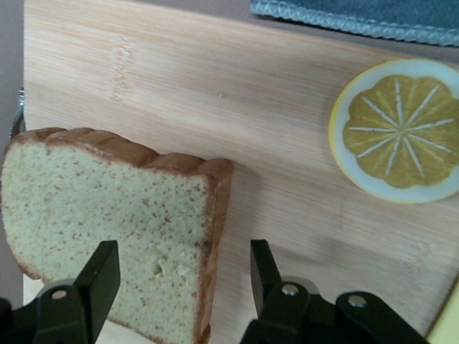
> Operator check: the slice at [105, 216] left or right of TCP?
Left.
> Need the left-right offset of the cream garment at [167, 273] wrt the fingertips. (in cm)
Not in the image.
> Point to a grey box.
Not in this picture.
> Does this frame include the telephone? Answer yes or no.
No.
